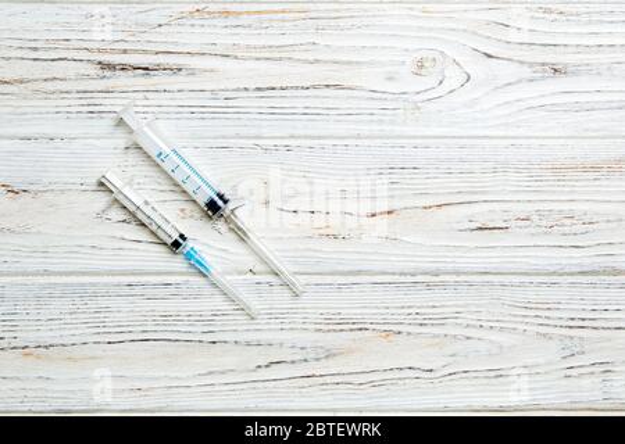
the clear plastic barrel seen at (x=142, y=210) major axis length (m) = 0.06
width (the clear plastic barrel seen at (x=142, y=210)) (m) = 0.01
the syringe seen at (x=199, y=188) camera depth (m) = 0.86
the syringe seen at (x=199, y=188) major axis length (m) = 0.15
